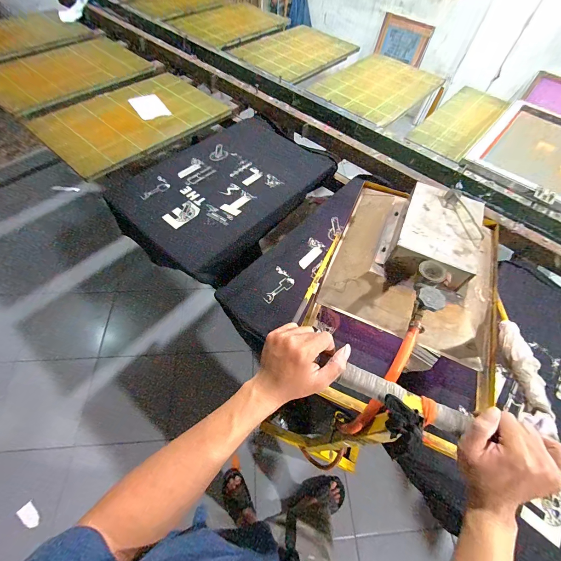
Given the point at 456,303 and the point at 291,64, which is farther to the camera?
the point at 291,64

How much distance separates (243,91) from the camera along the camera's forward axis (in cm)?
112.3

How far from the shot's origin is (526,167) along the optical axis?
1.053 metres

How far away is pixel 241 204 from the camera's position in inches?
32.63

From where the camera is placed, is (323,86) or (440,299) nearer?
(440,299)

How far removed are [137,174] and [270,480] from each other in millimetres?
1368

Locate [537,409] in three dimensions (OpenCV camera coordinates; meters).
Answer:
(0.374, 0.187, 0.411)

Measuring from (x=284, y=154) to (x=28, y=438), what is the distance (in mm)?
1814

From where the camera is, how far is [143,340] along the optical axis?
1592mm

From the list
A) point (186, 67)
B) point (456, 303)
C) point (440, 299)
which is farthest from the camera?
point (186, 67)

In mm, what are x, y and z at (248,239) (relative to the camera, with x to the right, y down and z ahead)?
(-92, -115, 799)

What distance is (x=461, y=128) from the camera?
110.2cm

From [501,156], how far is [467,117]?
20.6cm

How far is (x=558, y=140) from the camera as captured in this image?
3.535 feet

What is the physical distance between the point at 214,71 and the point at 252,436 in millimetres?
1625

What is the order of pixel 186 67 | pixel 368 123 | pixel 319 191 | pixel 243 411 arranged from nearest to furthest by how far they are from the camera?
pixel 243 411 → pixel 319 191 → pixel 368 123 → pixel 186 67

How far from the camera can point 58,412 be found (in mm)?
1454

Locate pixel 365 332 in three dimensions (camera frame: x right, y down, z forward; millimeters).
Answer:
(192, 118, 640)

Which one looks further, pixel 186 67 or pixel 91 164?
pixel 186 67

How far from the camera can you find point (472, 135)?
1.083 metres

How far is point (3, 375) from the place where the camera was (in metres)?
1.525

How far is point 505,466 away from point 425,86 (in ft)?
4.971

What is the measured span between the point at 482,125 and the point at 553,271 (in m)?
0.672
